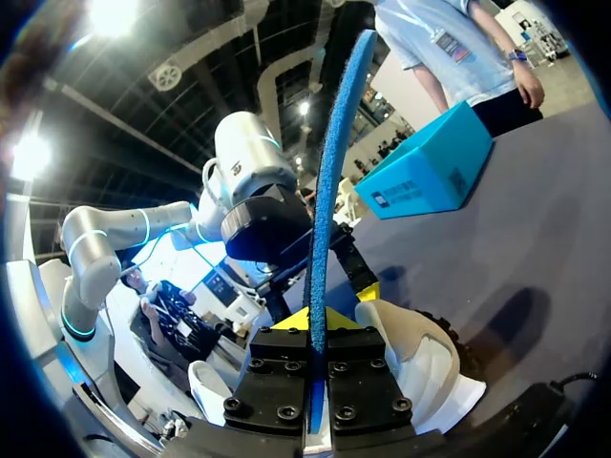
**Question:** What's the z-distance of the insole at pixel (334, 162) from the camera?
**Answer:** about 7.3 cm

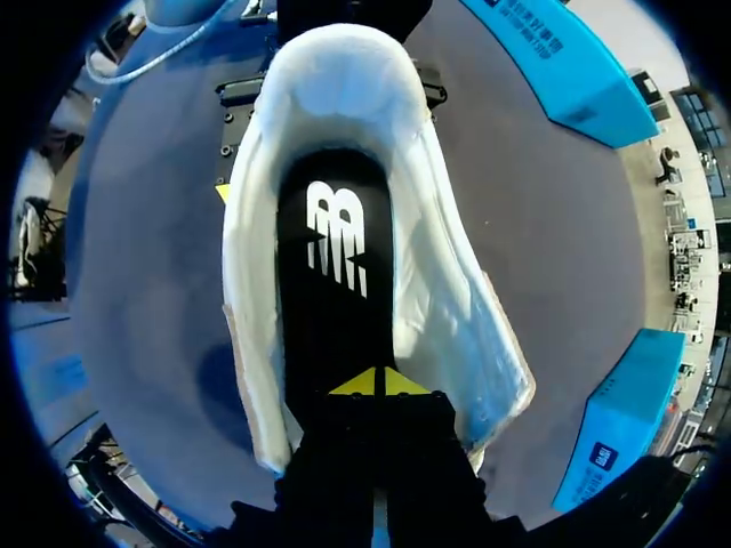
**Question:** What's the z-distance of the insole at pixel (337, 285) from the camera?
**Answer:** about 11.7 cm

